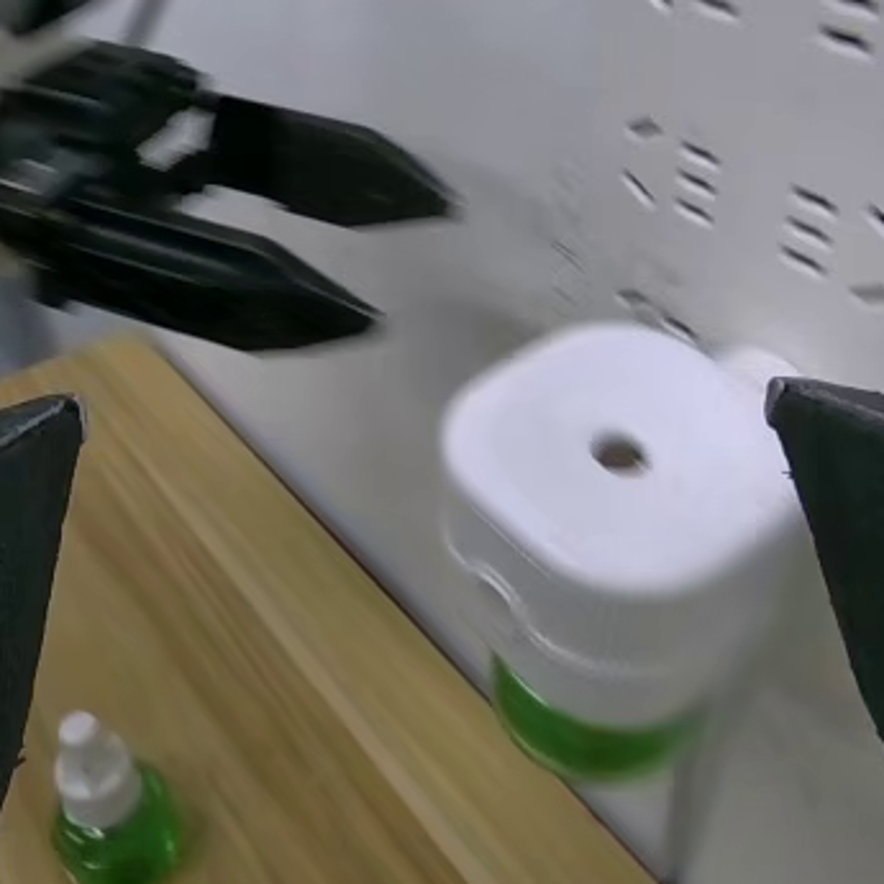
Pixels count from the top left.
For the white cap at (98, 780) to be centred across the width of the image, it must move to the right.
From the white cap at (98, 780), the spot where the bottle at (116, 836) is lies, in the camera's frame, 3mm right, 26mm down and 12mm forward.
